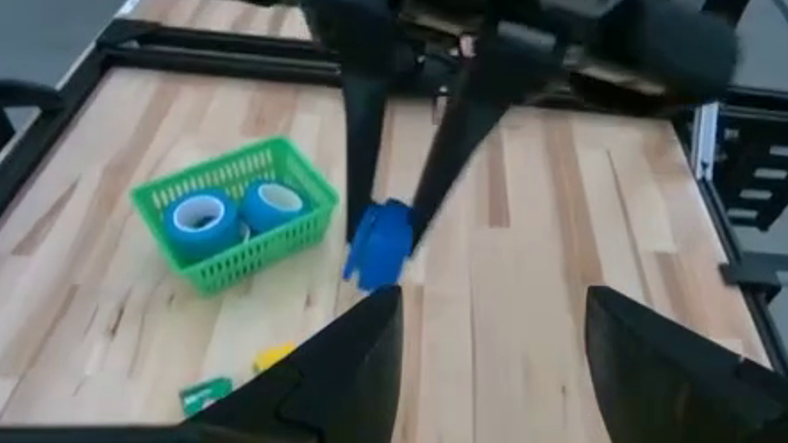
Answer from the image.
I need the width of the green basket at column 268, row 159.
=> About 150 millimeters, judging by the image.
How far does the camera sit from the green basket at column 268, row 159?
=> It's roughly 578 millimeters from the lens.
